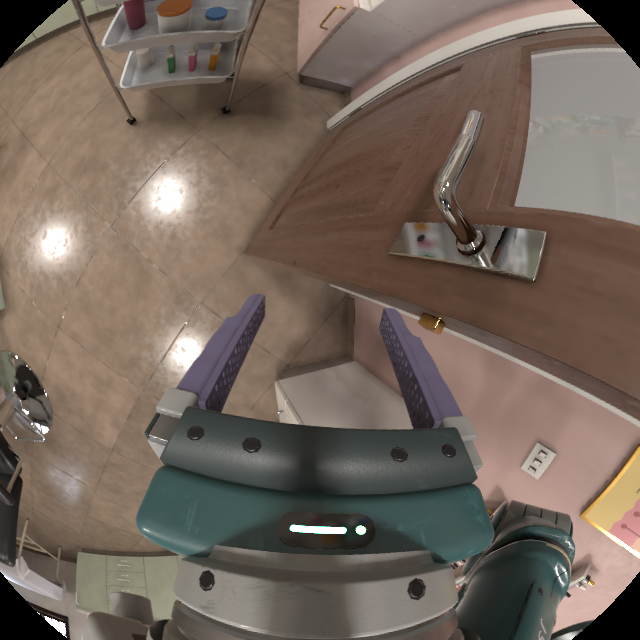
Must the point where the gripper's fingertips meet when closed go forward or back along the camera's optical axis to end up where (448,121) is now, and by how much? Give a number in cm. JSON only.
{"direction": "forward", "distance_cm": 8.3}

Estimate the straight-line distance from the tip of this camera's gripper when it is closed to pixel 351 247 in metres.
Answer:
0.17

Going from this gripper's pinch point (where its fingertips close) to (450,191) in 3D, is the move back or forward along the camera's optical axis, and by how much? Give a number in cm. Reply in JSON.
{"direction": "back", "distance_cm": 4.3}

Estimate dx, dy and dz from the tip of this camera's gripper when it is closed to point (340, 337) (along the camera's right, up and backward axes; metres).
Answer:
(0.115, -0.106, -1.236)

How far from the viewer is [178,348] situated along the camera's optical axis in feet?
3.36

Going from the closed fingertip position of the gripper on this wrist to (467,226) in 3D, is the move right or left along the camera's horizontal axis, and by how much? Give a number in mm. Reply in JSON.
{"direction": "right", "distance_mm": 100}

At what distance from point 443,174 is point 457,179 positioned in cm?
1.0

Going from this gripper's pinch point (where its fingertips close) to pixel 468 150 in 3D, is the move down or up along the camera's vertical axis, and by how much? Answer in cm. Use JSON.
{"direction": "up", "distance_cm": 11.3}

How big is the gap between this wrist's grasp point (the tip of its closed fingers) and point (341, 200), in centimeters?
33.9

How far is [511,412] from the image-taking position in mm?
548

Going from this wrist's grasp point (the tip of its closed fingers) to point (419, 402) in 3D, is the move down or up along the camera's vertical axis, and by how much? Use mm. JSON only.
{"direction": "down", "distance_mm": 40}

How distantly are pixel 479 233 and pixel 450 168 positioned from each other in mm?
54

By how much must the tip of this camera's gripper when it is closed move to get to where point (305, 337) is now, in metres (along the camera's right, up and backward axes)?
(-0.080, -0.099, -1.136)

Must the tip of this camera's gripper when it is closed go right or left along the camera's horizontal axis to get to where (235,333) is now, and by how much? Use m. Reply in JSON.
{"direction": "left", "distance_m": 0.044}

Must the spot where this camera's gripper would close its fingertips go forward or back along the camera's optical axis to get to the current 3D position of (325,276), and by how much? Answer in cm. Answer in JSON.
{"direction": "forward", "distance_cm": 16.9}

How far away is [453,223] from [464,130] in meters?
0.08

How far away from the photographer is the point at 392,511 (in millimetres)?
39

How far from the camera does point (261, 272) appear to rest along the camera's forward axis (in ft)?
3.61

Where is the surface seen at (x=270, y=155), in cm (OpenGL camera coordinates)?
(-22.8, 75.9, -94.0)

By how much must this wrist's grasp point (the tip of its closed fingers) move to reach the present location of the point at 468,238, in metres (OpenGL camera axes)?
(0.104, 0.053, 0.021)
